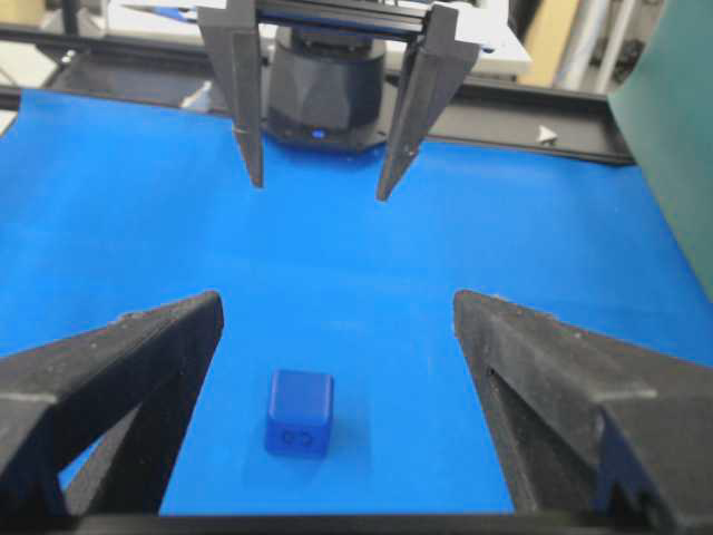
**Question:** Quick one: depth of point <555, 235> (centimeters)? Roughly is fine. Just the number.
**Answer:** 70

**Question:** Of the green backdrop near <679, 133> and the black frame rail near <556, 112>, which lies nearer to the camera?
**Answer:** green backdrop

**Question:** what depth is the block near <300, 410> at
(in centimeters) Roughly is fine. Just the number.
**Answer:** 44

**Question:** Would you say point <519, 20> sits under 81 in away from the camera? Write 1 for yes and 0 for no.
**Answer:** 0

